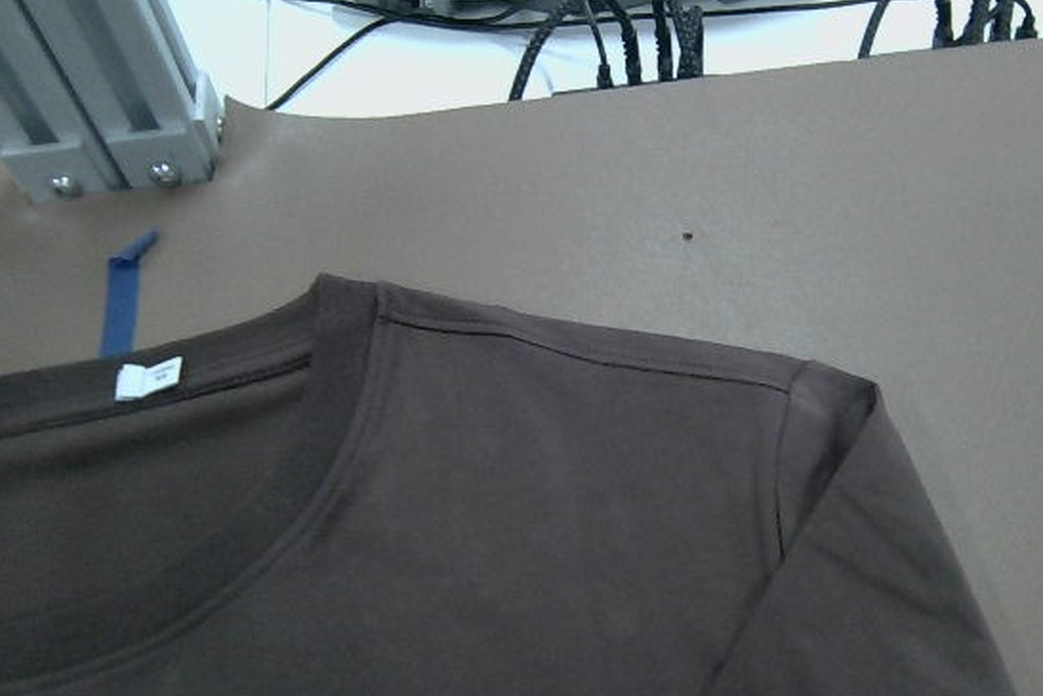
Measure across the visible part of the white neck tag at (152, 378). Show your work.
Physical size ≈ 1.9 cm
Opposite edges: (117, 384), (179, 375)
Size in pixels = √((179 - 117)² + (384 - 375)²) = 63 px
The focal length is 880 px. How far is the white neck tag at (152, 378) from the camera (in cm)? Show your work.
Distance = focal length × physical size / size in pixels = 880 × 1.9 / 63 = 26.5 cm
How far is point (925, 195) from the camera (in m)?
0.307
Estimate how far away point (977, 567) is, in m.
0.235
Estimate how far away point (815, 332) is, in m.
0.276
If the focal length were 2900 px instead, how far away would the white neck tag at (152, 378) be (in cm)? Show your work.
Distance = focal length × physical size / size in pixels = 2900 × 1.9 / 63 = 87.5 cm
